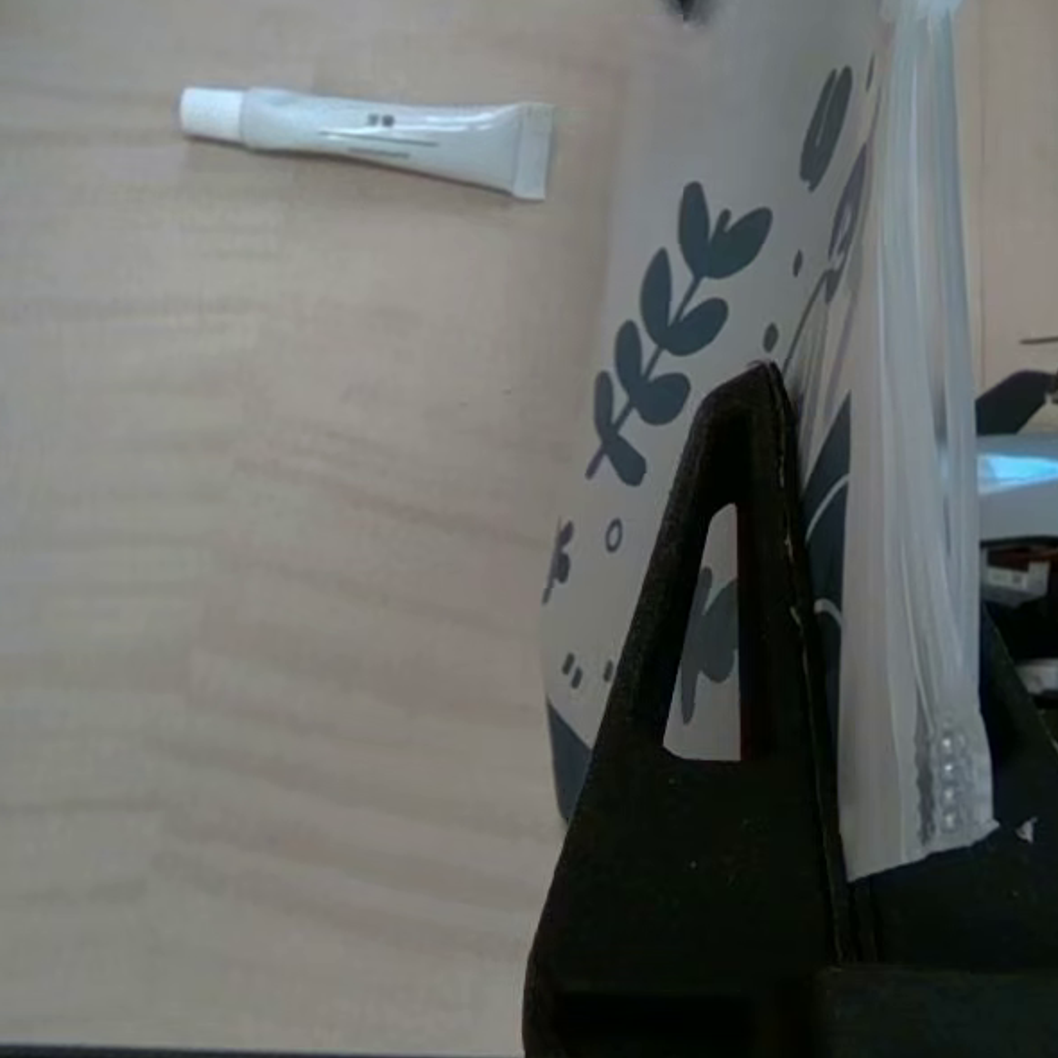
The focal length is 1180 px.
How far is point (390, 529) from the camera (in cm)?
22.2
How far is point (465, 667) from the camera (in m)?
0.215
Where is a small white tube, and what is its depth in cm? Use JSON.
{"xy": [479, 146], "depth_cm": 24.6}
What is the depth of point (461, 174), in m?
0.246
